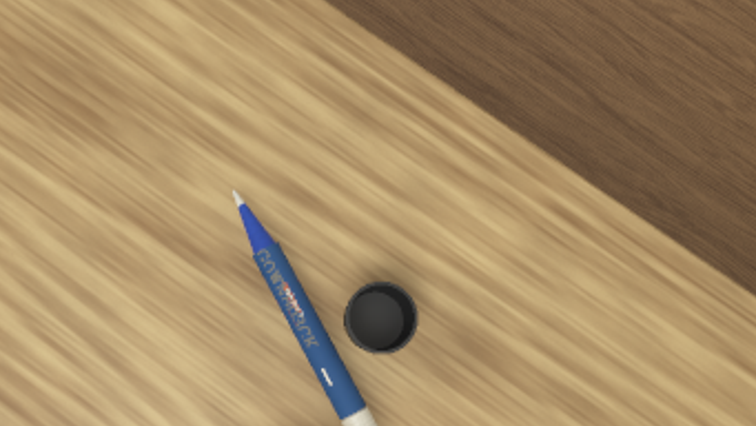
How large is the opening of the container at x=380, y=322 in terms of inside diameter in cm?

3.3

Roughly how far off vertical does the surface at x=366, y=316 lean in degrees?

90

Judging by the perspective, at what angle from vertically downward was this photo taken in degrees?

11

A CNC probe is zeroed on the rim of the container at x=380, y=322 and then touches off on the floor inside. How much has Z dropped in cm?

3.2

